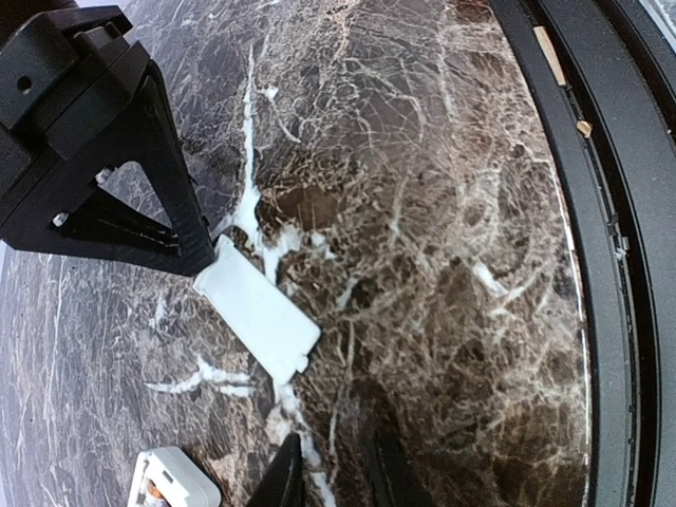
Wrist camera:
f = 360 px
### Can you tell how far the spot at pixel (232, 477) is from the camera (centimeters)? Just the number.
11.9

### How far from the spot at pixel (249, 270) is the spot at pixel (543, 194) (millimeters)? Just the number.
104

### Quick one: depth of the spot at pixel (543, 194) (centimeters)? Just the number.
8.8

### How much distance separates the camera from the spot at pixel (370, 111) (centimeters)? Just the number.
12.3

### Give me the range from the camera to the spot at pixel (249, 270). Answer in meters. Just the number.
0.135

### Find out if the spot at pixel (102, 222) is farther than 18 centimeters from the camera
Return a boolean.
False

